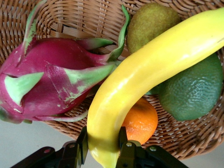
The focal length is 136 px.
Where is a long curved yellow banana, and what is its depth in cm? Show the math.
Position in the image: (147, 70)
Endpoints: (88, 147), (212, 10)
Span in pixels = sqrt((212 - 88)**2 + (147 - 10)**2) = 185 px
Physical span ~ 16.6 cm
Distance = focal length * physical span / span in pixels = 136 * 16.6 / 185 = 12.2 cm
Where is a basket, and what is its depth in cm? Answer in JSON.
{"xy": [70, 18], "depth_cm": 20.2}
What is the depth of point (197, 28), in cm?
10.5
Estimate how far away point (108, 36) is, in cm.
20.1
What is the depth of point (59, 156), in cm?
10.9
